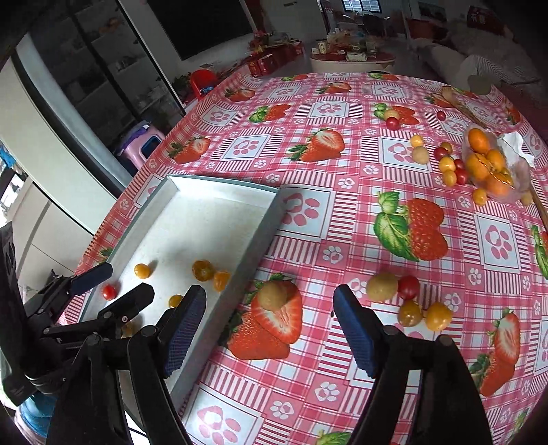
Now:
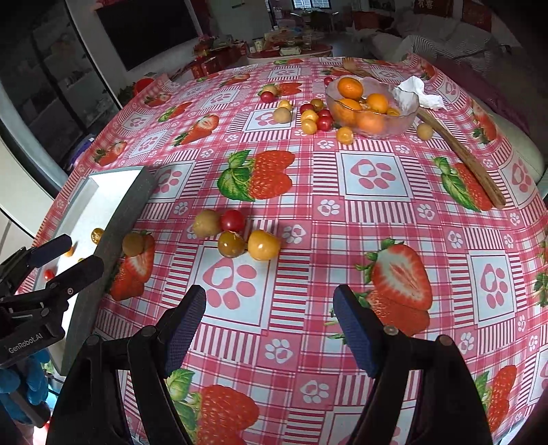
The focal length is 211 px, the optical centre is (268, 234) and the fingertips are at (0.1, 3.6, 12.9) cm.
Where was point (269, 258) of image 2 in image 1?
[441, 329]
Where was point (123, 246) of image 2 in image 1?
[262, 299]
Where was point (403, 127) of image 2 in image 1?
[517, 193]
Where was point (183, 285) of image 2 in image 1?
[348, 351]
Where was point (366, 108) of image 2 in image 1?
[494, 169]
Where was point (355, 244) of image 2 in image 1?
[489, 312]
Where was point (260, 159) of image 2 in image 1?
[413, 208]
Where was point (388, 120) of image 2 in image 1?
[513, 189]
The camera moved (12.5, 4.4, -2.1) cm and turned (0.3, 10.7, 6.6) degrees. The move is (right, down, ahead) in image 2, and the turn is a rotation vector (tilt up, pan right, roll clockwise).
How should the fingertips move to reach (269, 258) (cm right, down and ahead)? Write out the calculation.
Same point in image 1: (441, 329)
Lens distortion: too large to triangulate
Depth by eye ≈ 16.0 cm
Right of the camera = (x − centre x) × depth ÷ focal length = (269 − 268) × 16.0 ÷ 211 = 0.1 cm
Down from the camera = (y − centre y) × depth ÷ focal length = (258 − 234) × 16.0 ÷ 211 = 1.8 cm
Offset = (right, down, depth) − fingertips = (0.1, 1.8, 16.0) − (0.1, 3.6, 12.9) = (0.0, -1.8, 3.1) cm
Would the fingertips close on that exact spot? no
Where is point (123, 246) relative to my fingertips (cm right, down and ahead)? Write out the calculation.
Same point in image 1: (262, 299)
Lens distortion: too large to triangulate
Depth by eye ≈ 18.8 cm
Right of the camera ≈ -15.6 cm
Down from the camera ≈ 1.4 cm
Offset = (right, down, depth) − fingertips = (-15.6, 1.4, 18.8) − (0.1, 3.6, 12.9) = (-15.7, -2.2, 5.9) cm
Would the fingertips close on that exact spot? no
